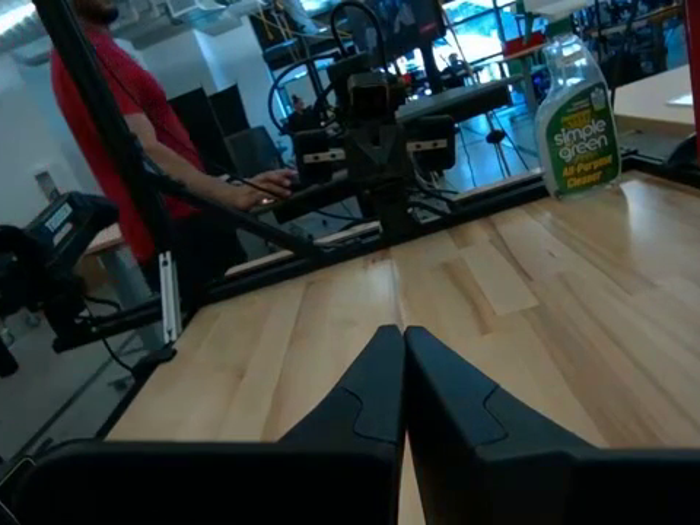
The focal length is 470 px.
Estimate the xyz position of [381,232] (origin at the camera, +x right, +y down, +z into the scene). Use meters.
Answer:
(0.050, -0.048, 0.761)

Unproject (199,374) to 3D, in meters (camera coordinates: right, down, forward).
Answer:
(-0.180, 0.133, 0.568)

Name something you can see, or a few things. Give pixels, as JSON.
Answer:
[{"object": "person", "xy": [166, 110]}]

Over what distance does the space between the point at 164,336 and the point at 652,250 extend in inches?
25.23

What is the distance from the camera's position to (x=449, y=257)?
63.4 cm

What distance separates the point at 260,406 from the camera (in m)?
0.456

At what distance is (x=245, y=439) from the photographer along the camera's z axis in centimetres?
41.4

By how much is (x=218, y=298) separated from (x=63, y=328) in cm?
28.1

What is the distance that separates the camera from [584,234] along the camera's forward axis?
1.840 feet

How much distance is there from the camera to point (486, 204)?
0.739 m

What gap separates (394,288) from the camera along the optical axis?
603 mm

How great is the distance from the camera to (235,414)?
17.99 inches

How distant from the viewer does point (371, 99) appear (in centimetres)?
56.2

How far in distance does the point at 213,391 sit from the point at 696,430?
42.9 centimetres

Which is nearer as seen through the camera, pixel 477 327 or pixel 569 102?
pixel 477 327

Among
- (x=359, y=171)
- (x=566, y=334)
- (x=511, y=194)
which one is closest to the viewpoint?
(x=566, y=334)

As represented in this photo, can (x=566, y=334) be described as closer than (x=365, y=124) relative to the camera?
Yes

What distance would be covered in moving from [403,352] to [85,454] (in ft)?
0.204
